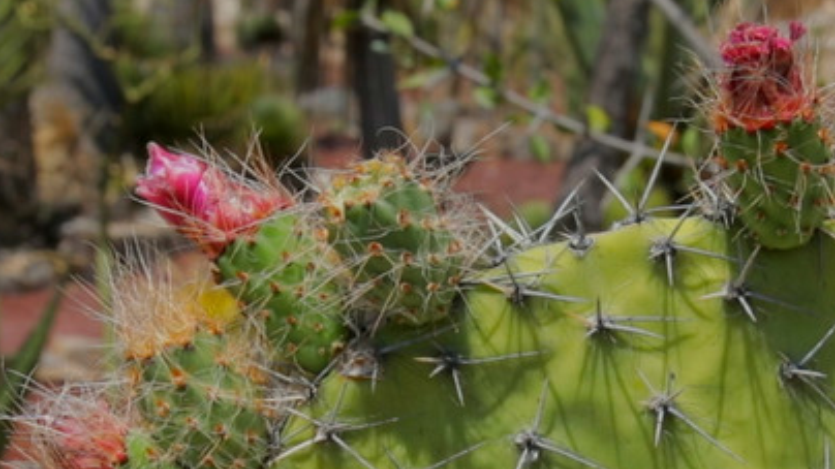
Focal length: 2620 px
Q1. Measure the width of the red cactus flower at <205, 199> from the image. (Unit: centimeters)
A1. 2.1 cm.

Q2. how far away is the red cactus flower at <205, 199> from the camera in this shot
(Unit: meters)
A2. 0.705 m.

